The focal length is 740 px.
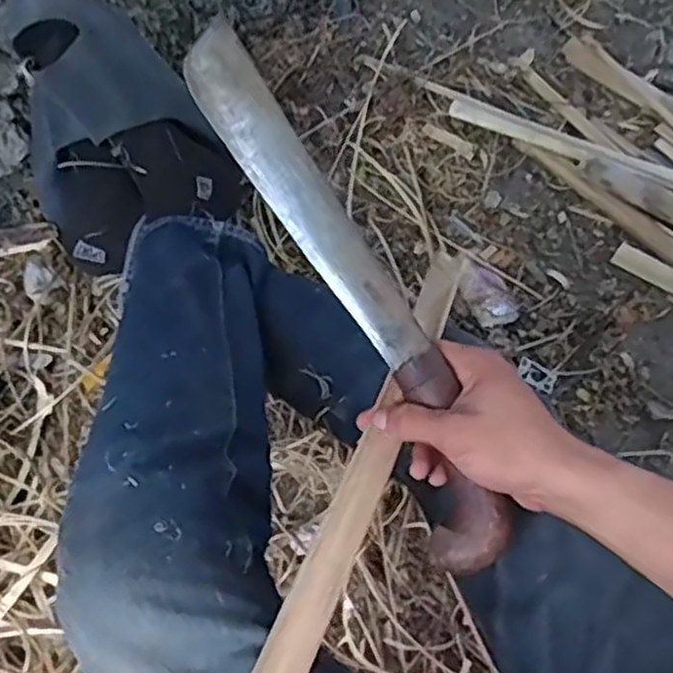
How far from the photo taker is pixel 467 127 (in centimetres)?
104.1

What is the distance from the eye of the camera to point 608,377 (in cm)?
92.0

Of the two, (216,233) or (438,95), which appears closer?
(216,233)

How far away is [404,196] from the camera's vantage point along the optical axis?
3.200ft

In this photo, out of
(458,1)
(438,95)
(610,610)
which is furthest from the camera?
(458,1)

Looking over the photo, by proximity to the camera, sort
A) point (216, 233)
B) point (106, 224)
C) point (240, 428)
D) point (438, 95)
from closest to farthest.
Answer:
point (240, 428) → point (216, 233) → point (106, 224) → point (438, 95)

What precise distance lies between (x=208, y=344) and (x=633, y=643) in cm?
37.9

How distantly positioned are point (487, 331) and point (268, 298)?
0.333 meters

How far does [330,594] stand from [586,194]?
2.418 ft

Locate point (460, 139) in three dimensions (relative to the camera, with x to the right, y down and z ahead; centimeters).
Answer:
(17.2, -27.4, 102.6)

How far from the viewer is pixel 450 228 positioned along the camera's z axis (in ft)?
3.220

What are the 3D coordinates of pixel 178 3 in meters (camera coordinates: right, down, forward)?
(-0.202, -0.427, 0.948)

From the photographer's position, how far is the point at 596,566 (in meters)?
0.498

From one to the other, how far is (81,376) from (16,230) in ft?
0.701

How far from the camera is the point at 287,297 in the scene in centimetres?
69.8

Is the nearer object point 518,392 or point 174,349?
point 518,392

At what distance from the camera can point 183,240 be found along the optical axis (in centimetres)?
70.5

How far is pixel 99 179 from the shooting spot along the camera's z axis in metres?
0.832

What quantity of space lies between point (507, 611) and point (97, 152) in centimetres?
61.9

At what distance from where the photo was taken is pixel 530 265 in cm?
97.4

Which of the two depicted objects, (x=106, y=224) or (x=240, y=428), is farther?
(x=106, y=224)

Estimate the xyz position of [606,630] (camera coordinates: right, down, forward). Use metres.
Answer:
(0.175, 0.190, 0.479)

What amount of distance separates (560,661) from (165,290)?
1.387 feet
